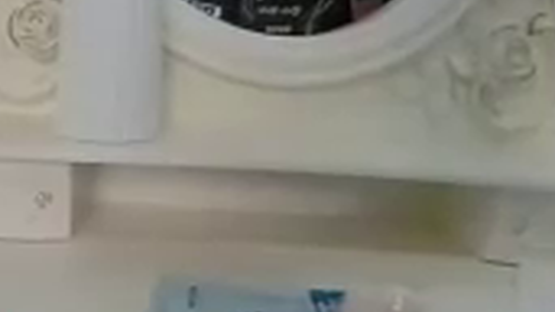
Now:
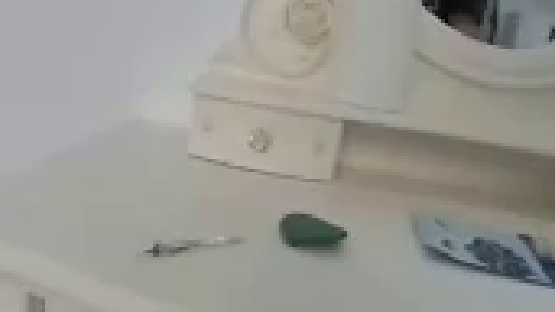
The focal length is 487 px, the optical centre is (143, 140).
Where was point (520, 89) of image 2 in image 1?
[322, 86]
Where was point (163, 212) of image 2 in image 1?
out of view
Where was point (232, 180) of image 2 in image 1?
out of view
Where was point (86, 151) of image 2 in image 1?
out of view
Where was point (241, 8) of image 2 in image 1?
out of view
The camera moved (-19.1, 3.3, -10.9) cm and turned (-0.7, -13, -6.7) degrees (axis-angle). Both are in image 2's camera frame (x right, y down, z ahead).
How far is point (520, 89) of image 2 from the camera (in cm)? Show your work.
Match in image 1: (322, 86)
Lens distortion: too large to triangulate
Depth ≈ 53.7 cm
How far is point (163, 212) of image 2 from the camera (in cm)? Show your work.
Match in image 1: out of view, so can't triangulate
Depth ≈ 40.9 cm
